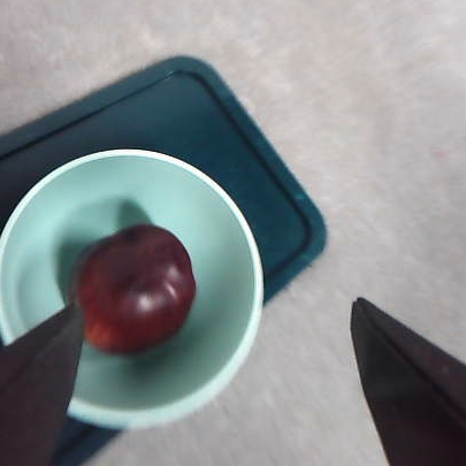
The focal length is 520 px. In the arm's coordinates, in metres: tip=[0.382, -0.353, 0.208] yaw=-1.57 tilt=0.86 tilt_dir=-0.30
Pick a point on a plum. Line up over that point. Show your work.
Plum: pixel (135, 288)
Spot straight below the gripper: (114, 388)
Error right in the image ≈ -0.004 m
Error up in the image ≈ 0.035 m
Image right, in the arm's axes = (cos(yaw), sin(yaw)) = (cos(-1.57), sin(-1.57)) = (0.001, -1.000)
Image up, in the arm's axes = (-sin(yaw), cos(yaw)) = (1.000, 0.001)
Move = error right * image right + error up * image up = -0.004 * (0.001, -1.000) + 0.035 * (1.000, 0.001) = (0.035, 0.004) m
New position = tip + move = (0.382, -0.353) + (0.035, 0.004) = (0.417, -0.349) m
Distance to move = sqrt(0.035^2 + 0.004^2) = 0.035 m
Already lined up (within 0.02 m)? 0.035 >= 0.02, so no
